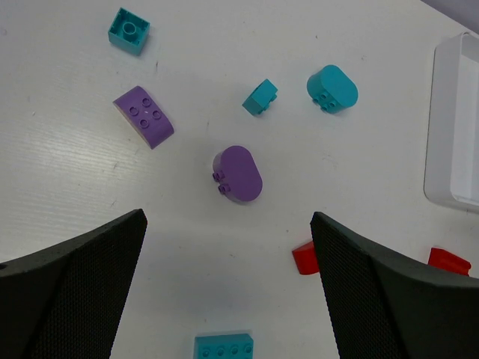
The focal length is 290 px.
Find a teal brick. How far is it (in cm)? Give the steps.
Location: (129, 30)
Edge pixels: (121, 48), (137, 16)
Size in the image = sqrt((137 - 121)^2 + (48 - 16)^2) = 36 px
Actual size: about 3.5 cm
Depth = focal length * actual size / size in the image = 290 * 3.5 / 36 = 28.2 cm
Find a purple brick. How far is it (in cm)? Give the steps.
Location: (137, 106)
Edge pixels: (126, 93), (165, 139)
Size in the image = sqrt((165 - 126)^2 + (139 - 93)^2) = 60 px
Actual size: about 6.0 cm
Depth = focal length * actual size / size in the image = 290 * 6.0 / 60 = 29.0 cm
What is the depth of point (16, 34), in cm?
27.8
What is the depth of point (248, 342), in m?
0.320
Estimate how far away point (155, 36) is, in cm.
32.3
